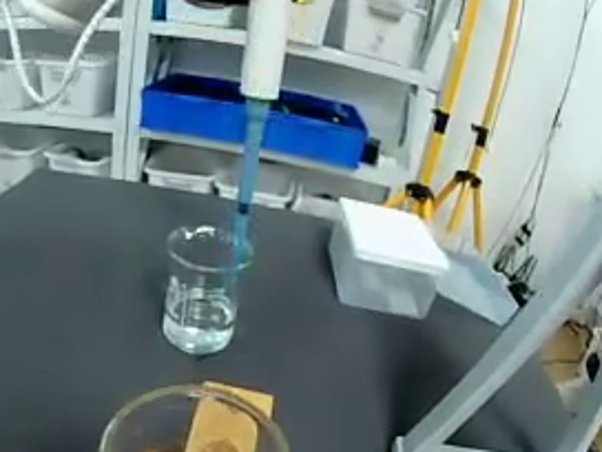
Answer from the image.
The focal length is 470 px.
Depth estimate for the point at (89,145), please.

The point at (89,145) sits about 2.0 m away.

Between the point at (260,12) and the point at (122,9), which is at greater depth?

The point at (122,9) is the more distant one.

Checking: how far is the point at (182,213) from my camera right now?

Somewhere near 0.6 m.

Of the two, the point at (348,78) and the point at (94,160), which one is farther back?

The more distant is the point at (348,78).

